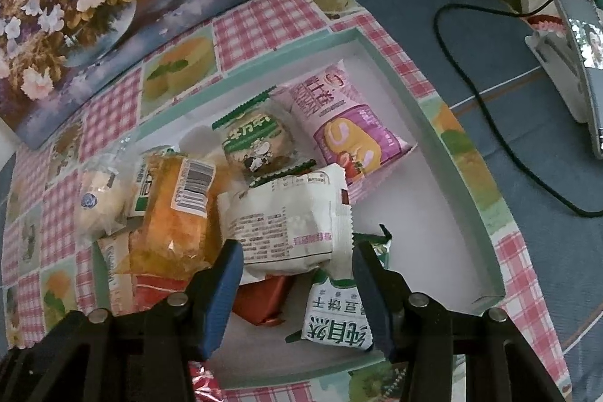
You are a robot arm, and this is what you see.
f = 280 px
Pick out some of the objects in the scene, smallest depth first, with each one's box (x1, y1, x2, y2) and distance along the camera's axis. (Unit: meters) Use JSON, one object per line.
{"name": "green white snack packet", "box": [301, 225, 392, 350], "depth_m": 0.137}
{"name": "white snack packet", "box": [218, 164, 353, 284], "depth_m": 0.142}
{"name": "orange bread package", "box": [116, 153, 232, 281], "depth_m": 0.149}
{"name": "red snack packet", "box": [232, 276, 294, 326], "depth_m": 0.149}
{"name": "white green tray", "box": [138, 29, 513, 389], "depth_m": 0.164}
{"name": "pink snack packet", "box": [272, 60, 412, 204], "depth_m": 0.166}
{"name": "white snack packet", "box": [74, 133, 135, 243], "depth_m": 0.168}
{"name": "green white snack packet", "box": [212, 87, 315, 187], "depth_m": 0.200}
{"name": "green white snack packet", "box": [126, 146, 176, 218], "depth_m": 0.202}

